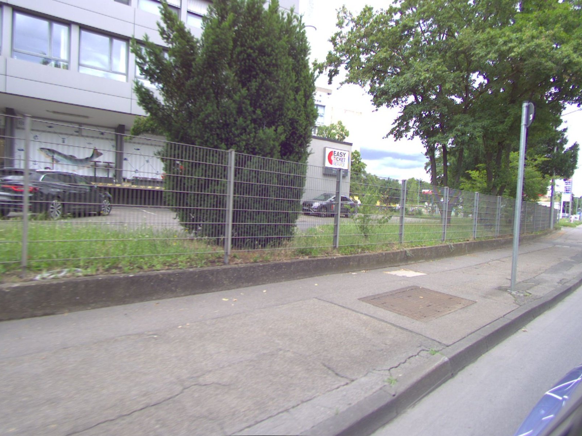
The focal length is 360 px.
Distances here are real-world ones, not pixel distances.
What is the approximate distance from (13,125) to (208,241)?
16.0m

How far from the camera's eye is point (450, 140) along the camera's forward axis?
1378 centimetres

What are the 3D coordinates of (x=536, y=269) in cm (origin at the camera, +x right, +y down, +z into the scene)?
(600, 121, 930)

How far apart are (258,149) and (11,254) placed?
3.57 metres

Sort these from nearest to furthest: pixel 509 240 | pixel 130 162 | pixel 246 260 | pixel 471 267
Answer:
pixel 130 162
pixel 246 260
pixel 471 267
pixel 509 240

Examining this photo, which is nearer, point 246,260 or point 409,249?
point 246,260

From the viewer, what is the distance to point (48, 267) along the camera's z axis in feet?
12.7

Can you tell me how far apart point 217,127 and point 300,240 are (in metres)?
2.60

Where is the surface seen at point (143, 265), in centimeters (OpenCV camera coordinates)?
(-185, 58, 444)

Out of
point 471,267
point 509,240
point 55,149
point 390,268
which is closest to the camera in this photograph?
point 390,268

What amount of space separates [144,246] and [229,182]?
1748 mm

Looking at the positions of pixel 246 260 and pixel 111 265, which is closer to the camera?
pixel 111 265

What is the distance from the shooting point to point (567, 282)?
774 cm

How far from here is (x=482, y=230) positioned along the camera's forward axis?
14022mm

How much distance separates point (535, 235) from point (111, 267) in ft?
65.7

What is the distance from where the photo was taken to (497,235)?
13795 millimetres

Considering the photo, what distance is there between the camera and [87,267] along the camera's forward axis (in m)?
3.94

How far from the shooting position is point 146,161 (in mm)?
4244

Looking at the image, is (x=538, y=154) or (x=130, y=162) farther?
(x=538, y=154)

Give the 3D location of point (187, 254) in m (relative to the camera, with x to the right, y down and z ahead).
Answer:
(-1.51, 0.51, 5.16)

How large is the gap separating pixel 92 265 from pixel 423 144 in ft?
48.6

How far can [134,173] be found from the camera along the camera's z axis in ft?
13.7

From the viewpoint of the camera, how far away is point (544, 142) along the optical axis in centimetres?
2477
